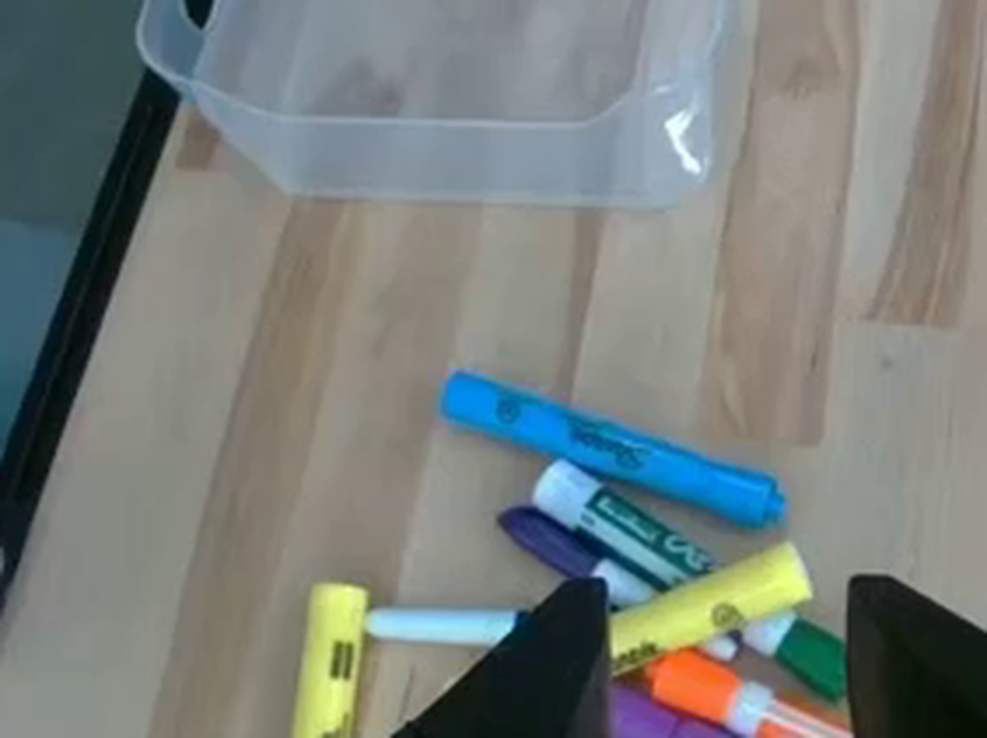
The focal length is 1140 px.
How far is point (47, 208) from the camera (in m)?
1.495
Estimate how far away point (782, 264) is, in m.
0.406
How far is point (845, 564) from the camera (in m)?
0.364
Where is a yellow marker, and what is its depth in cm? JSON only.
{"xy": [747, 589], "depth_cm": 32.9}
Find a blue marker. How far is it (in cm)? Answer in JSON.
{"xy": [484, 403], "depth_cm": 38.2}
